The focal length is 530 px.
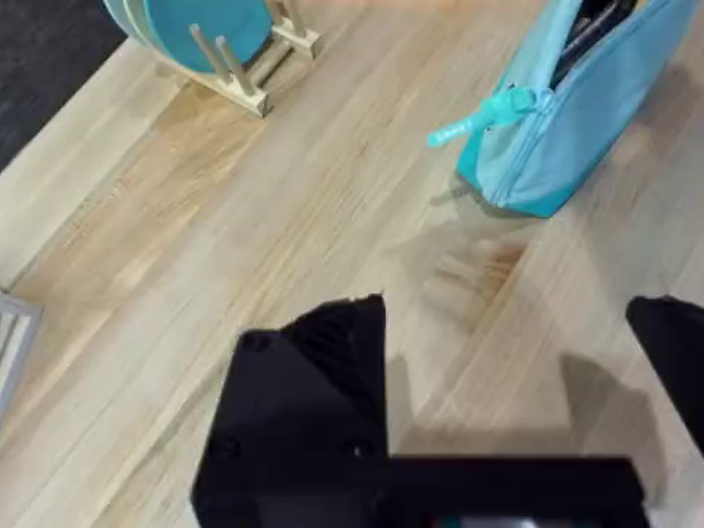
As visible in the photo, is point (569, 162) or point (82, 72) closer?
point (569, 162)

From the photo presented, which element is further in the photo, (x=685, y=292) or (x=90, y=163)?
(x=90, y=163)

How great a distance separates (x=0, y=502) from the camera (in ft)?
1.228

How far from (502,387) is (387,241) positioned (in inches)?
5.05

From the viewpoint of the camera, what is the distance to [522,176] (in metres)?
0.324

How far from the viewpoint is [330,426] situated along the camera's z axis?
0.112 metres

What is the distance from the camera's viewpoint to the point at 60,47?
1800 mm

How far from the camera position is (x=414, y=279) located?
0.370 metres

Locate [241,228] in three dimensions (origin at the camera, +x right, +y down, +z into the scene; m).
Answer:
(-0.083, -0.027, 0.412)

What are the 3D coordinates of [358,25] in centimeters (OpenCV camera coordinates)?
(0.6, -20.3, 45.9)

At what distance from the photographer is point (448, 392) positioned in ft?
1.110

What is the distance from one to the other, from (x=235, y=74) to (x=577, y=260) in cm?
28.3

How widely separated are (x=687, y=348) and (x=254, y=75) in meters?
0.384

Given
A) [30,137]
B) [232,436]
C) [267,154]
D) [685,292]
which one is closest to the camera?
[232,436]

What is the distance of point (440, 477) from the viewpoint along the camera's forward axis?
3.62 inches

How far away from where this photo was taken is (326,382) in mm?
123

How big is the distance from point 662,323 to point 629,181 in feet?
0.644

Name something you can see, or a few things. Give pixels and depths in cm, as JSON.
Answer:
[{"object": "wooden stand", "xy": [253, 100], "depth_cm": 43.0}]
